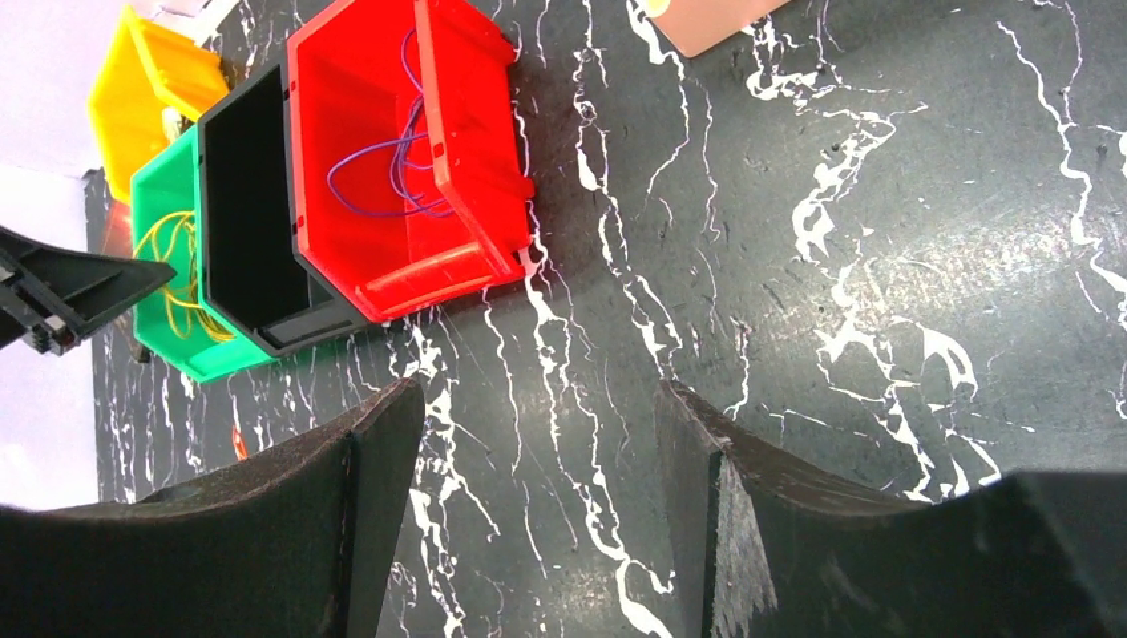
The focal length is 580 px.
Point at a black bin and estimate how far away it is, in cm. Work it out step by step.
Position in the image: (263, 286)
Endpoints: (220, 103), (299, 348)
Span in pixels = sqrt((299 - 220)^2 + (348 - 103)^2) = 257 px
Physical span ≈ 18.2 cm
Depth = focal length * physical span / span in pixels = 580 * 18.2 / 257 = 41.1 cm
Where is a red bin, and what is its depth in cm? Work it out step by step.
Position in the image: (392, 249)
Endpoints: (293, 163), (516, 153)
Span in pixels = sqrt((516 - 293)^2 + (163 - 153)^2) = 223 px
Physical span ≈ 13.4 cm
Depth = focal length * physical span / span in pixels = 580 * 13.4 / 223 = 34.9 cm
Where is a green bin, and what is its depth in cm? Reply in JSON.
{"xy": [166, 182], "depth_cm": 48.3}
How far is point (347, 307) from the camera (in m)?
0.364
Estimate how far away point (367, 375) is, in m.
0.419
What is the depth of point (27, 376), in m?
0.709
